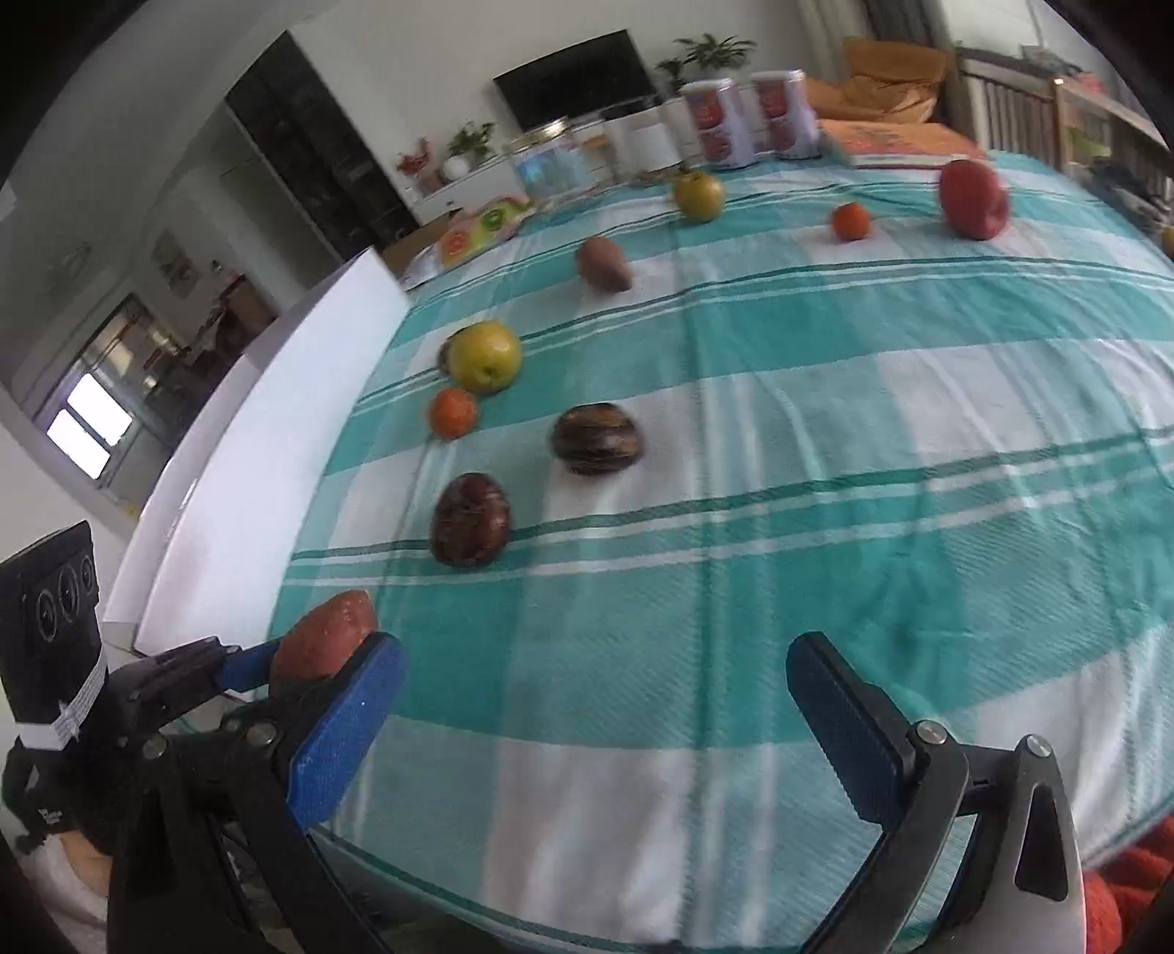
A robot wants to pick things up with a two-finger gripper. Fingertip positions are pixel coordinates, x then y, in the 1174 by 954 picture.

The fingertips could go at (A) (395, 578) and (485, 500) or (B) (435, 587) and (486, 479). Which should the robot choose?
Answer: B

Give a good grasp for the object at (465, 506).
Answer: [[432, 585], [523, 481]]

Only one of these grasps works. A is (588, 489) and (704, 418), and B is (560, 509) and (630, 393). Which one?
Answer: B

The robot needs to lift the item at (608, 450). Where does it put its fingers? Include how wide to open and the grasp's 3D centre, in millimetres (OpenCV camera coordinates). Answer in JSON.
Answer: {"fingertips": [[544, 481], [657, 418]], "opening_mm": 62, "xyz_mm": [3, -26, 214]}

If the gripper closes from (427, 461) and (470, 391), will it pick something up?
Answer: No

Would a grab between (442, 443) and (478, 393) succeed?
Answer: No

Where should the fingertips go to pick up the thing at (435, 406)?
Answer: [[423, 436], [497, 402]]

